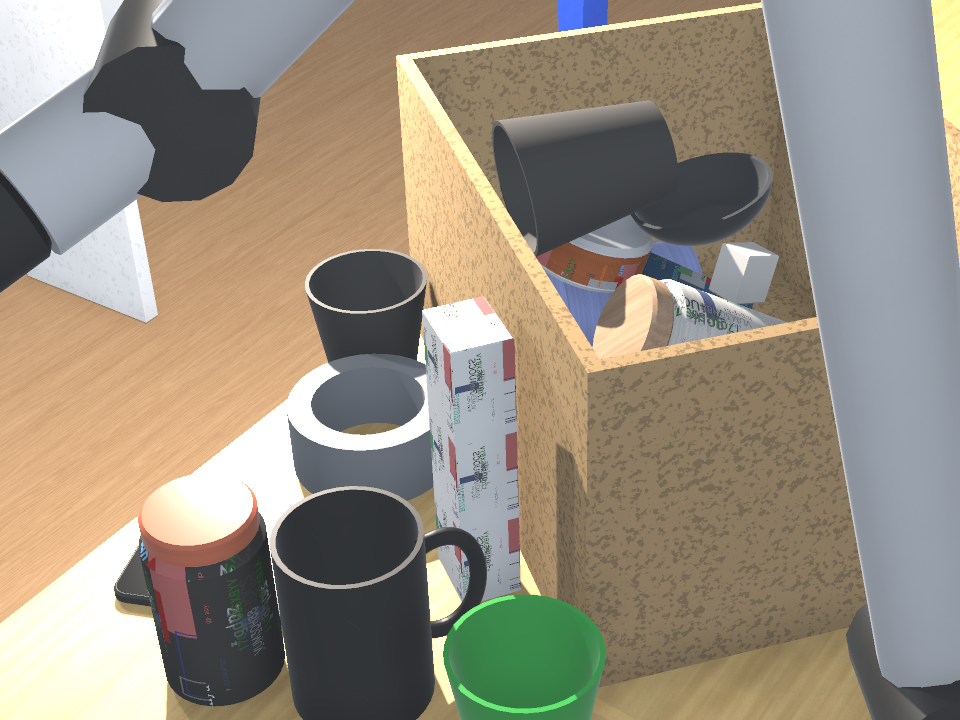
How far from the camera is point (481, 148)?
109.3 centimetres

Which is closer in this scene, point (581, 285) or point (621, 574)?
point (621, 574)

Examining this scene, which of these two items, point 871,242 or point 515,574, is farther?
point 515,574

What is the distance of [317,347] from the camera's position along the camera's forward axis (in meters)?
2.674

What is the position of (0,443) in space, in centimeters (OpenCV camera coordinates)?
(-78.5, 13.7, 247.5)

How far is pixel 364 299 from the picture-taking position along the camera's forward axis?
1117mm

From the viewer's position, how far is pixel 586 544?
0.791 m

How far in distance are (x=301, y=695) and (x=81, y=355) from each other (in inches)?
77.02

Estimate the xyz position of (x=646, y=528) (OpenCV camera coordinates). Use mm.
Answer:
(88, 89, 796)

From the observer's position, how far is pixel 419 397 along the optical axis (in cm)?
103.0

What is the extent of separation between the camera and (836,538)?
2.762 feet

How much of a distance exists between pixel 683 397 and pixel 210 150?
31.7 centimetres

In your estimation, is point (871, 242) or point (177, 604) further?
point (177, 604)

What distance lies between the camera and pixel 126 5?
0.540 meters

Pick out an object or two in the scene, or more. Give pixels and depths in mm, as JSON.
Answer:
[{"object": "bowl", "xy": [709, 200], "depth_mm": 1070}, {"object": "mug", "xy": [367, 623], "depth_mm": 780}]

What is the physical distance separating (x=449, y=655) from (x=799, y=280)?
1.703 feet

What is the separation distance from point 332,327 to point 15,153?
0.554m

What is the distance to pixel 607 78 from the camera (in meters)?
1.091
